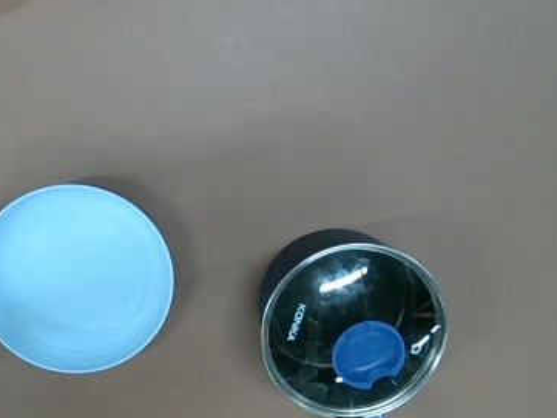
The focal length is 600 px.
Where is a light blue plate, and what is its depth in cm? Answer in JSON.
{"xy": [73, 270], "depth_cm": 61.7}
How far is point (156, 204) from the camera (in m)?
0.607
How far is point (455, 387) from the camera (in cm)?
64.6
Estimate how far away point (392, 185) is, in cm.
60.3
